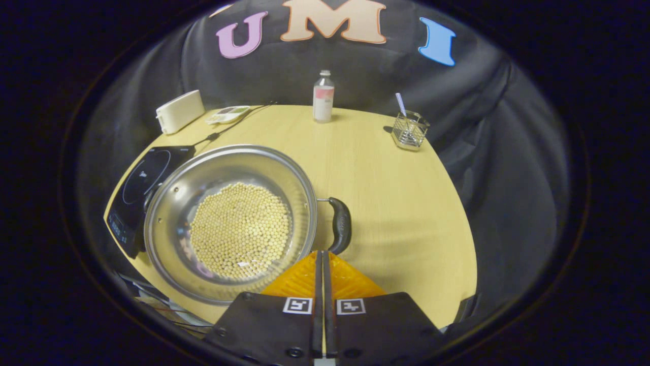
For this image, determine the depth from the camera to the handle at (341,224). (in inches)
Around 6.4 inches.
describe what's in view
A fisheye view past orange gripper fingers of a wooden table with a big metal pan full of small pale balls, some items around it, and large colored letters on a dark cloth behind.
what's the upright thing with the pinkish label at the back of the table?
A bottle
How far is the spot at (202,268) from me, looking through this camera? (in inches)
Around 6.4 inches.
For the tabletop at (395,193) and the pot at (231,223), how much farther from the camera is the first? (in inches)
Around 3.1 inches.
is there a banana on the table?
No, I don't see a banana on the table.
